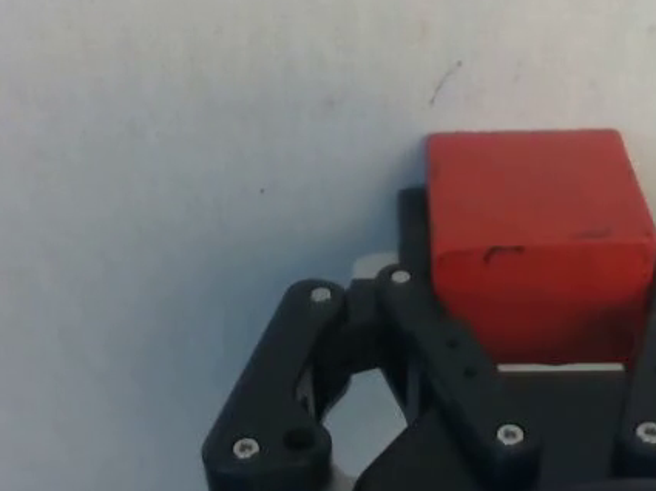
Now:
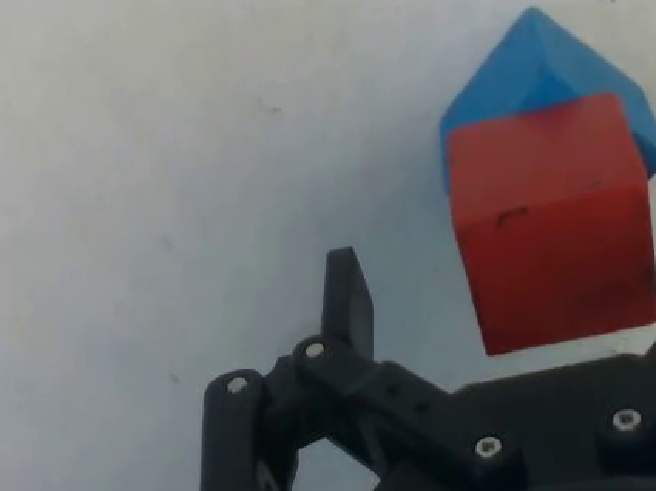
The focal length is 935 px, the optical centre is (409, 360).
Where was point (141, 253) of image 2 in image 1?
out of view
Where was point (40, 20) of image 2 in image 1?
out of view
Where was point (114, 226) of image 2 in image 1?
out of view
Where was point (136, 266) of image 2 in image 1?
out of view
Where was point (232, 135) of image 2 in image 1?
out of view
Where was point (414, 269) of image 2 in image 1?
out of view
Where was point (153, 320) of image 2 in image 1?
out of view
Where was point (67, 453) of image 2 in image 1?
out of view
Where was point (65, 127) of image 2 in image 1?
out of view
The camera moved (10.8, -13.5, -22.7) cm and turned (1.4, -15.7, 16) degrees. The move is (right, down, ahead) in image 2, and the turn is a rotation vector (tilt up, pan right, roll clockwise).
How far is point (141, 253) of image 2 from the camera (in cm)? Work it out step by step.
Match in image 1: out of view, so can't triangulate
Depth by eye ≈ 36.5 cm
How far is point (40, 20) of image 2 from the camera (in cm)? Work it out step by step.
Match in image 1: out of view, so can't triangulate
Depth by eye ≈ 30.6 cm
